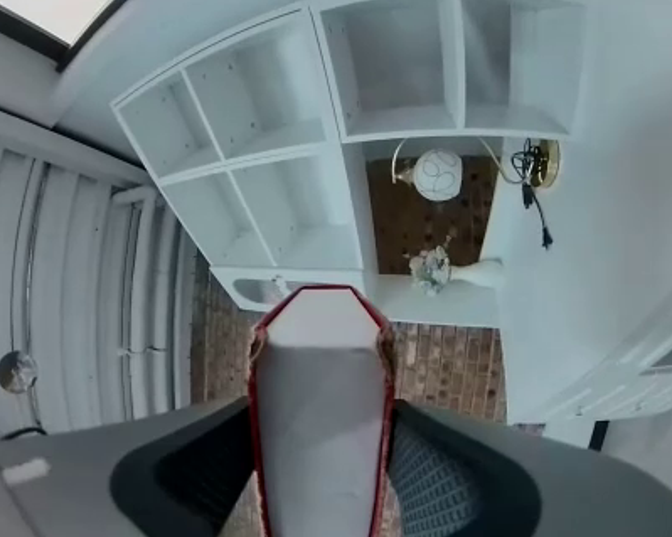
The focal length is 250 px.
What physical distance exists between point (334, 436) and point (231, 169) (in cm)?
72.7

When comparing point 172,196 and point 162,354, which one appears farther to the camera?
point 162,354

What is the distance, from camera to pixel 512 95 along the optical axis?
21.67 inches

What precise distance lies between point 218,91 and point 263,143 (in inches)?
7.59

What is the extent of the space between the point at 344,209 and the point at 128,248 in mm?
1531

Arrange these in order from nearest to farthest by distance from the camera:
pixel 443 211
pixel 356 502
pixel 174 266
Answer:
pixel 356 502
pixel 443 211
pixel 174 266

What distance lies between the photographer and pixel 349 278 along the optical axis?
2.806 ft

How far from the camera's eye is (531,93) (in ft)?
1.633

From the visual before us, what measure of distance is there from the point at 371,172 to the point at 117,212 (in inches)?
66.36

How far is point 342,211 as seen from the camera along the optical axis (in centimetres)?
98.2

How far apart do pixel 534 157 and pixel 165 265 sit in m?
1.778

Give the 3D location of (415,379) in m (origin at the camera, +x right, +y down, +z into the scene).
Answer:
(0.402, 0.554, 1.187)

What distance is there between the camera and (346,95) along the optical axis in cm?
51.5

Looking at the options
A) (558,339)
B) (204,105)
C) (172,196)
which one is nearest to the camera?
(558,339)

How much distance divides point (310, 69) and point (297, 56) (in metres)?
0.055

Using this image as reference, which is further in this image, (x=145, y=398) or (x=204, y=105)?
(x=145, y=398)

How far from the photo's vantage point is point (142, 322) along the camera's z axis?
120.6 cm

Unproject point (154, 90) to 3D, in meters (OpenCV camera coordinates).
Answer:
(-0.595, -0.605, 0.637)

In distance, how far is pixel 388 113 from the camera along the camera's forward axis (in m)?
0.620

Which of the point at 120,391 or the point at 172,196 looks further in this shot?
the point at 120,391

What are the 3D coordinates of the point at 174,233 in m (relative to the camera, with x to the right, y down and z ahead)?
(-1.016, -0.233, 1.432)

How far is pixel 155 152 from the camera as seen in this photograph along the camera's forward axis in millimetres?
696

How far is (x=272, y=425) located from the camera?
0.079 m
